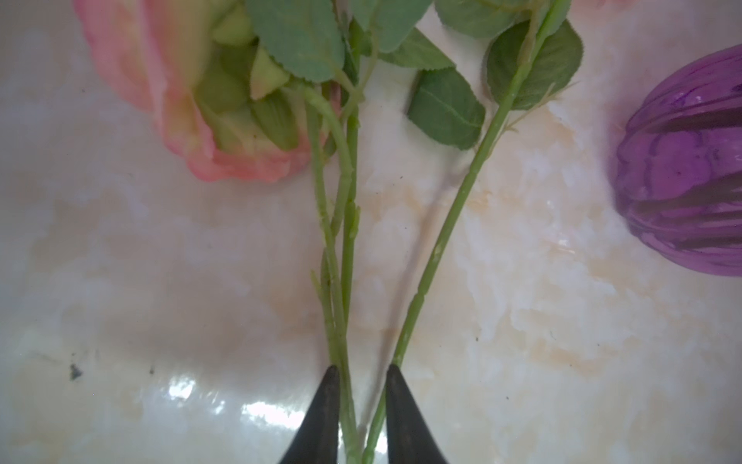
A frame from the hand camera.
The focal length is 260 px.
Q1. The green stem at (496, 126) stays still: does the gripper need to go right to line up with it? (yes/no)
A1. Yes

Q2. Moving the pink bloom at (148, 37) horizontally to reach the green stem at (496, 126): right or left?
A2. Right

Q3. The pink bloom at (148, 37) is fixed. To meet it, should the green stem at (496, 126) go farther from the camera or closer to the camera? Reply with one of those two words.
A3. Closer

